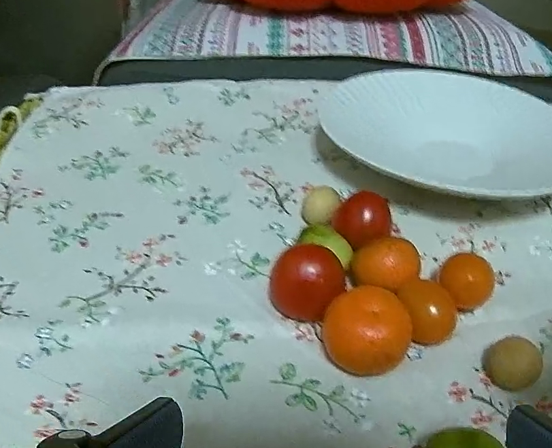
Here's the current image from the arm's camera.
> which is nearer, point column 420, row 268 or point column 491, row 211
point column 420, row 268
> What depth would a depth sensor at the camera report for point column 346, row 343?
21.8 cm
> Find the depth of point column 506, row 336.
24.2 cm
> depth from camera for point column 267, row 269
28.8 cm
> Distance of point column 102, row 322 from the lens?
25.8 cm
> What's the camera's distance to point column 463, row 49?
50.9 cm
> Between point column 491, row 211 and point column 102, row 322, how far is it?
26.3 cm
